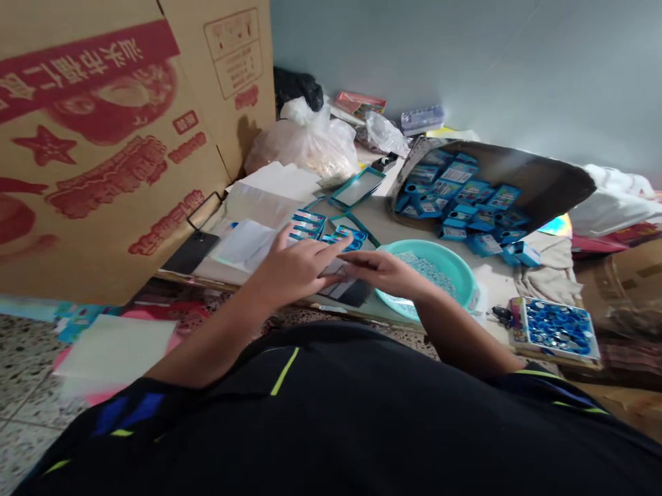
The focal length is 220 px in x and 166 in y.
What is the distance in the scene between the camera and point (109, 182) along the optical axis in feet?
1.259

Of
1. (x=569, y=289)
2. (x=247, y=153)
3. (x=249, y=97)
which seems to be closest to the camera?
(x=249, y=97)

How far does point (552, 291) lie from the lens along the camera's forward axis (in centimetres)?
79.4

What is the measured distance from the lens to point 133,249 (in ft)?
1.674

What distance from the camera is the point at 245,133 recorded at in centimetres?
68.3

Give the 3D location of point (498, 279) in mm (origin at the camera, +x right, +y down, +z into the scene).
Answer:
(610, 154, 794)

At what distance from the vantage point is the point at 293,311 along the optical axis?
4.345 ft

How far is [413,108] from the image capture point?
0.975 meters

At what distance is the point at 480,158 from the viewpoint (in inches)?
27.62

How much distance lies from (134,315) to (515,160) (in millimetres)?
1472

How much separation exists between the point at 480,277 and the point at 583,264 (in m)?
1.219

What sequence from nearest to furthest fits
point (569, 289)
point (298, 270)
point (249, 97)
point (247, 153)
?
point (298, 270)
point (249, 97)
point (247, 153)
point (569, 289)

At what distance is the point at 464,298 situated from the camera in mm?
614

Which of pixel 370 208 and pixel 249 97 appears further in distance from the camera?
pixel 370 208

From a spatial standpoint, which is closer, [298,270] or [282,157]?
[298,270]

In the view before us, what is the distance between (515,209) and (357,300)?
83.6cm

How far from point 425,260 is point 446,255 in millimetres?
73

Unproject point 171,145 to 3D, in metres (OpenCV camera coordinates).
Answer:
(-0.339, -0.287, 0.467)

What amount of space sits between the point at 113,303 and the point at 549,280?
1.361m

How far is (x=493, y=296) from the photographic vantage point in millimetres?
766

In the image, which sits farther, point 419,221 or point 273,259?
point 419,221

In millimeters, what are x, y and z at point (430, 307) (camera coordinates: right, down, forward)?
(131, 104, 290)

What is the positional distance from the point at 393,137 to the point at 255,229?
2.989ft
